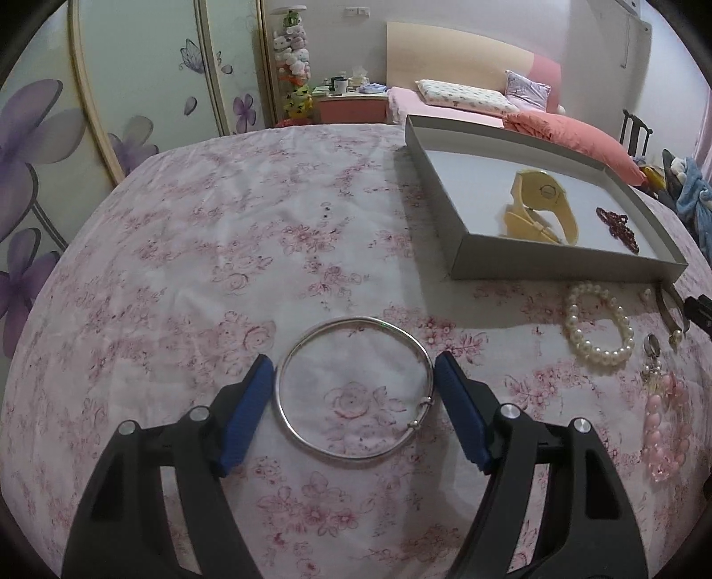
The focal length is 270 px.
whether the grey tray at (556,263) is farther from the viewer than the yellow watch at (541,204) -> no
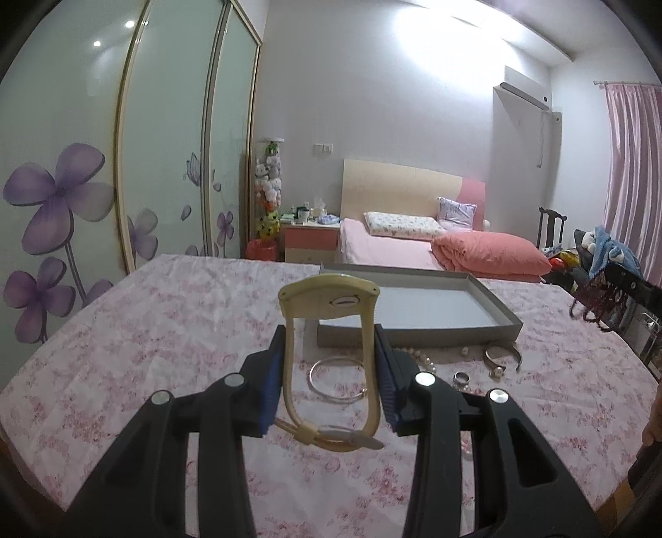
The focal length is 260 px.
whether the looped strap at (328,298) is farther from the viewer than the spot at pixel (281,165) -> no
